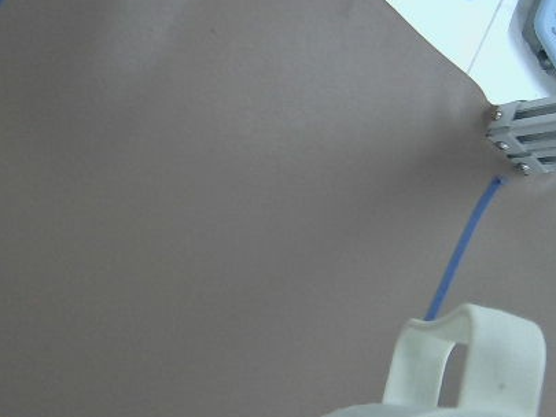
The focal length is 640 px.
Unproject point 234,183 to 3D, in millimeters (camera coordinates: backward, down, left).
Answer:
(-435, -17, 30)

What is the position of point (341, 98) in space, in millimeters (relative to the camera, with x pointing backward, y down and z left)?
(-485, -82, -47)

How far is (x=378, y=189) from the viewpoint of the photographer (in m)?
0.50

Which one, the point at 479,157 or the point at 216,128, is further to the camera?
the point at 479,157

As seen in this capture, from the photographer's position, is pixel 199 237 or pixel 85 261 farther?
pixel 199 237

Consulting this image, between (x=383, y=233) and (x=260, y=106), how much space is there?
0.466 ft

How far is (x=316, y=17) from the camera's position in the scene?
0.47 meters

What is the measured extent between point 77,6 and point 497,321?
311 millimetres

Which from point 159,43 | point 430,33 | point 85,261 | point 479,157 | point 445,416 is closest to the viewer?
point 445,416

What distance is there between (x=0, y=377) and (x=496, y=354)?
11.14 inches

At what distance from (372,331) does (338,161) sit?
0.438 feet

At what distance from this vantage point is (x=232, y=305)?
43.1 centimetres

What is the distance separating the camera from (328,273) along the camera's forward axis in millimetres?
474

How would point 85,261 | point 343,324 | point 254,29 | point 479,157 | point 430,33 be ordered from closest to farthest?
point 85,261 → point 254,29 → point 343,324 → point 479,157 → point 430,33

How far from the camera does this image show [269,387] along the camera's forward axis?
0.44 m

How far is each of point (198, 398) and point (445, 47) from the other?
0.46m

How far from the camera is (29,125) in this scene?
366mm

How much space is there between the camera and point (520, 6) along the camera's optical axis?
74.0cm

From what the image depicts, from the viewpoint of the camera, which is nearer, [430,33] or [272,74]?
[272,74]

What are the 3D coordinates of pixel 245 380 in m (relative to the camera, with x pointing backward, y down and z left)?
(-0.434, 0.118, 0.023)

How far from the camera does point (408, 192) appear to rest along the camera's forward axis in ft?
1.70

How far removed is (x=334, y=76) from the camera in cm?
48.2

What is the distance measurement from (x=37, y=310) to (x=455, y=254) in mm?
338
